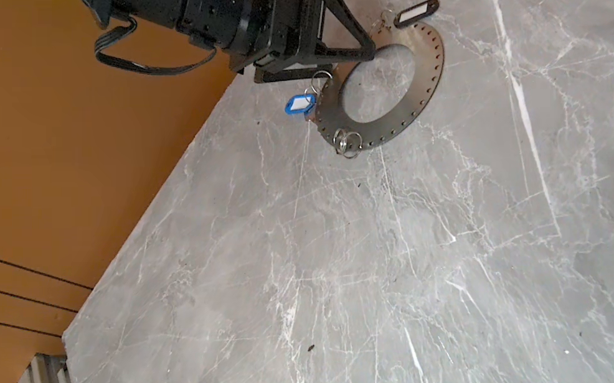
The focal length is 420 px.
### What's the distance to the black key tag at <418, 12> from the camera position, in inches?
16.1 in

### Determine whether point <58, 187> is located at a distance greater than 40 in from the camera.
No

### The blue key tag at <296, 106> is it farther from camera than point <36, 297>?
No

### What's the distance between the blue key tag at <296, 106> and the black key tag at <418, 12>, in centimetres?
15.7 cm

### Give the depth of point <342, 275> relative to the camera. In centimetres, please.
33.1 cm

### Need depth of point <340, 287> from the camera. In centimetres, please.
32.6 cm

